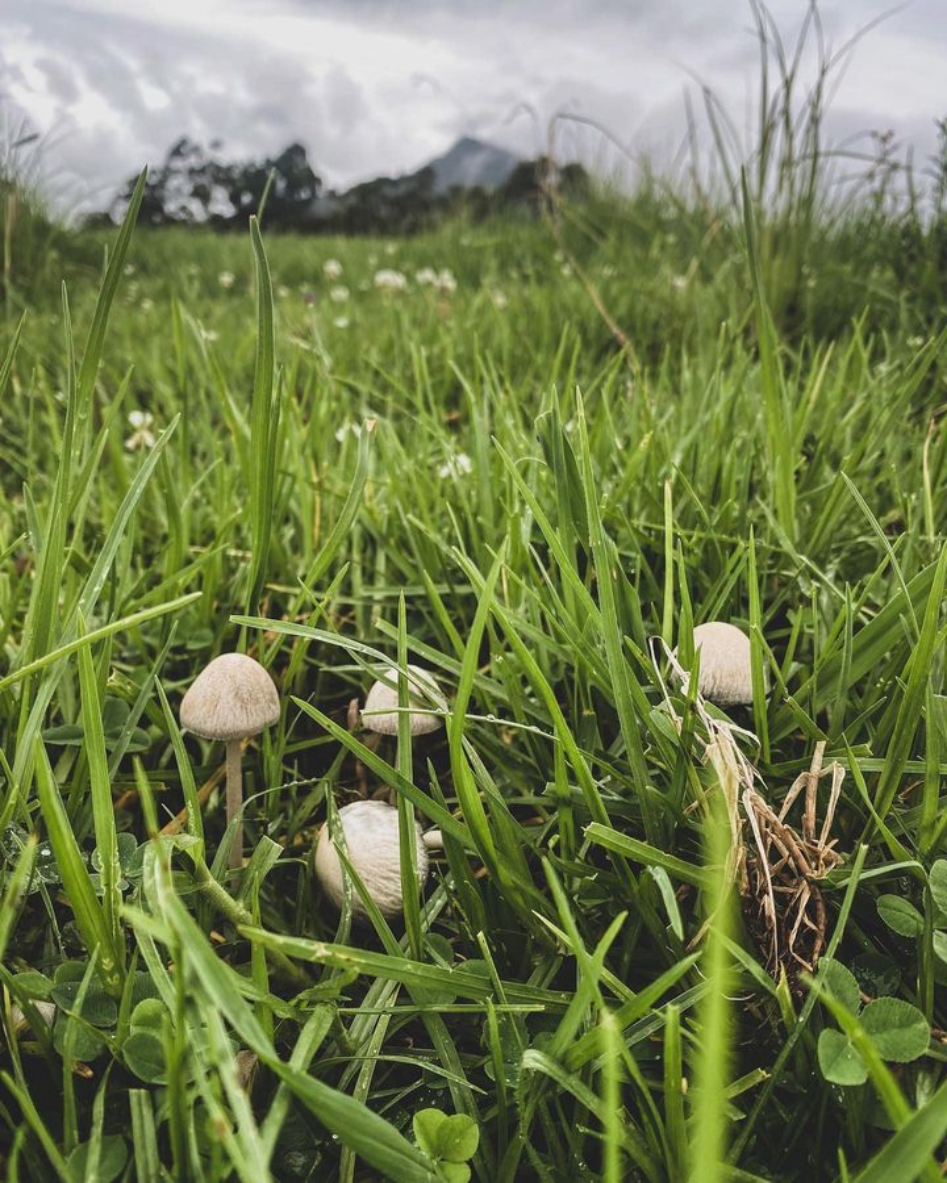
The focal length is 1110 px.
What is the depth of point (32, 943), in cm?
23.5
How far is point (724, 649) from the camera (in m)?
0.25
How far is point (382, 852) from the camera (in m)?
0.24
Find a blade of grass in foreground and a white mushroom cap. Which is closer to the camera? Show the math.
Blade of grass in foreground: pixel (263, 426), depth ≈ 26.2 cm
White mushroom cap: pixel (368, 856), depth ≈ 23.7 cm
Compare the depths: 23.7 < 26.2
Closer to the camera: white mushroom cap
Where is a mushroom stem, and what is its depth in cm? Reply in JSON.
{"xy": [234, 799], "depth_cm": 24.8}
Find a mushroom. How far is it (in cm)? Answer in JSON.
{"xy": [230, 719], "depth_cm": 24.5}
